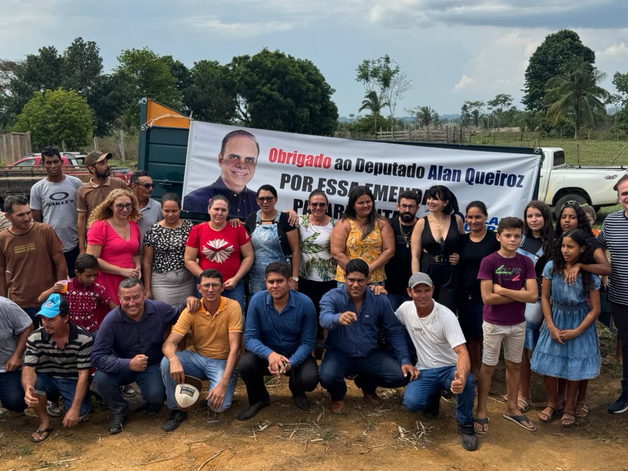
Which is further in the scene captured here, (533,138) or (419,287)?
(533,138)

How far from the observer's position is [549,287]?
470cm

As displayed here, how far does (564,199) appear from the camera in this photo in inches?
575

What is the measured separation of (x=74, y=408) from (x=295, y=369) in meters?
1.72

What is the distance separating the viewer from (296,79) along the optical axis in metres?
44.4

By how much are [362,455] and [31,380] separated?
100 inches

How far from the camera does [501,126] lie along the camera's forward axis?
171 ft

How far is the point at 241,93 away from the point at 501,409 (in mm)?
43063

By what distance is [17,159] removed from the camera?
26313 millimetres

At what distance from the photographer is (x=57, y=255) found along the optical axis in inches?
213

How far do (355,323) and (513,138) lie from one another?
39.9m

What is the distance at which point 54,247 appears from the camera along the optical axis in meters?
5.40

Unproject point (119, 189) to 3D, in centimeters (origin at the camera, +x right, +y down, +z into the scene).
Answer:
(-173, -42, 549)

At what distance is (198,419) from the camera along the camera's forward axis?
192 inches

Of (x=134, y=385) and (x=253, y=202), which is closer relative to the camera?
(x=134, y=385)

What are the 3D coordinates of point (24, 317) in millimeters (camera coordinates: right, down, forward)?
(-2288, 647, 4860)

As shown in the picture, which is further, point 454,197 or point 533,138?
point 533,138

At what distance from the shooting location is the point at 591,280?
15.1ft

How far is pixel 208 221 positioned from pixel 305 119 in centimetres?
3993

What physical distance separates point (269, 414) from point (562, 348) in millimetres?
2363

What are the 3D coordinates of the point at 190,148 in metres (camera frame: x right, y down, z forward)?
(-1.39, -0.97, 6.88)

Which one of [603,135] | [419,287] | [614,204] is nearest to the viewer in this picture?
[419,287]

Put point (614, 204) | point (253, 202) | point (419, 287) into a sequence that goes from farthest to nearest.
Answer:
point (614, 204) > point (253, 202) > point (419, 287)
